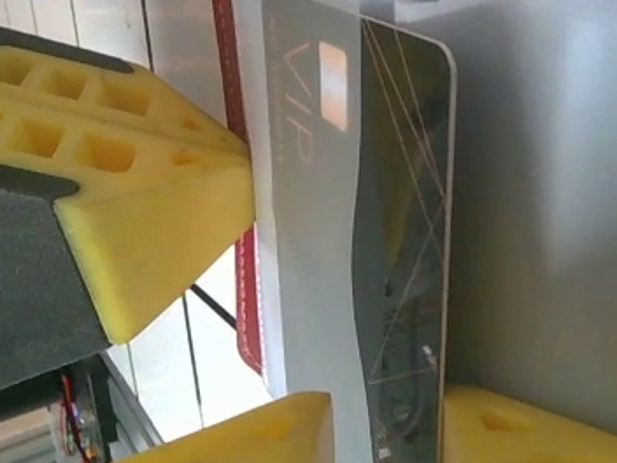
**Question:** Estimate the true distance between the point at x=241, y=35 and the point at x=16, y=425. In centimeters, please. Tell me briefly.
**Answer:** Straight line: 78.2 cm.

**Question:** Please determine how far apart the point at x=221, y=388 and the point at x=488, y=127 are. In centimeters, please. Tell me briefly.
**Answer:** Looks like 16.5 cm.

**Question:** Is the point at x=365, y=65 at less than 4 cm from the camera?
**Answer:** no

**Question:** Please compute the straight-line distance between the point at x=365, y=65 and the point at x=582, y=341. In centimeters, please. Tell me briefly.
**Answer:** 4.3 cm or so.

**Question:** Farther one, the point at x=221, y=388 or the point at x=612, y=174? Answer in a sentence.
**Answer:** It would be the point at x=221, y=388.

